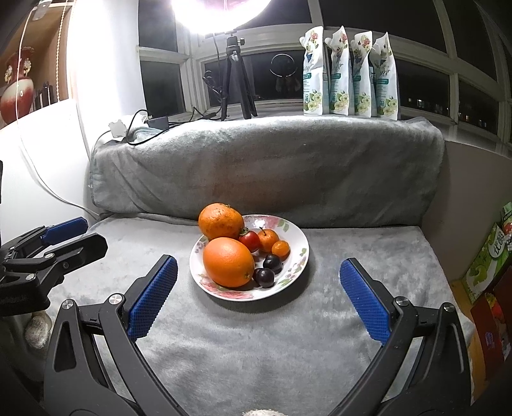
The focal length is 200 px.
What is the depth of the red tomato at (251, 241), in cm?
30.0
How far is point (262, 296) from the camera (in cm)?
21.5
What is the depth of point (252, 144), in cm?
30.3
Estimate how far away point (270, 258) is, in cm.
27.3
